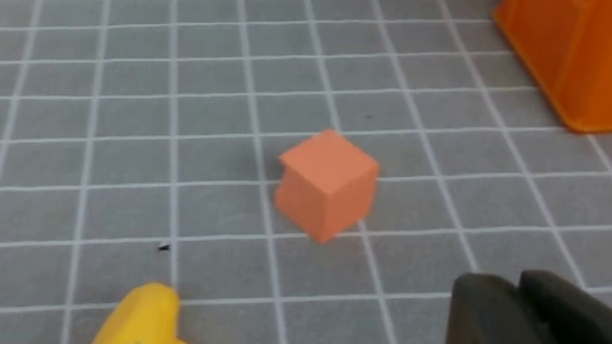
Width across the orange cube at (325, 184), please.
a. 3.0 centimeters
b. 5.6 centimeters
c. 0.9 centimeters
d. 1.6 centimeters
b. 5.6 centimeters

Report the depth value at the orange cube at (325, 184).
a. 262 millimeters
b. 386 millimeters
b. 386 millimeters

